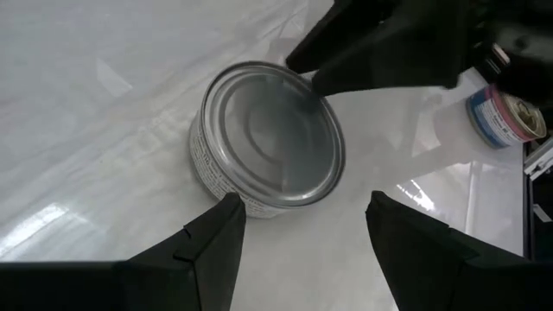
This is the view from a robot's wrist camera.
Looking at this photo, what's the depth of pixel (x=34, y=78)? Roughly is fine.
131mm
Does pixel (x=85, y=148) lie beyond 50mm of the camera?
yep
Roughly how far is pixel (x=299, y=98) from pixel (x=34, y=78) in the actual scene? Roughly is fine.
129mm
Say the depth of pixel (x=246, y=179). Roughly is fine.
122mm
